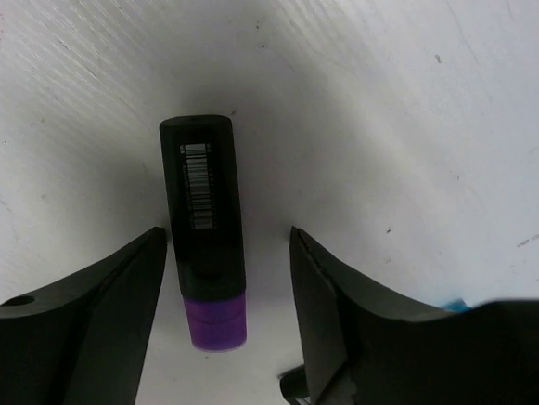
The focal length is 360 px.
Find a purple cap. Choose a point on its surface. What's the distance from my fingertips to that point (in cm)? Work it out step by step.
Where the fingertips would meet: at (226, 235), depth: about 14.9 cm
Purple cap: at (216, 323), depth: about 15.0 cm
Forward = object depth - fingertip depth = 15.0 - 14.9 = 0.1 cm
Right of the fingertips: about -0.4 cm
Down from the fingertips: about 3.7 cm
Distance = sqrt(forward^2 + right^2 + down^2) = sqrt(0.1^2 + (-0.4)^2 + 3.7^2) = 3.7 cm
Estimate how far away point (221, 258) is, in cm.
13.6
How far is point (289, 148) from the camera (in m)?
0.13
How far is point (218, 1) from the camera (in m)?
0.11
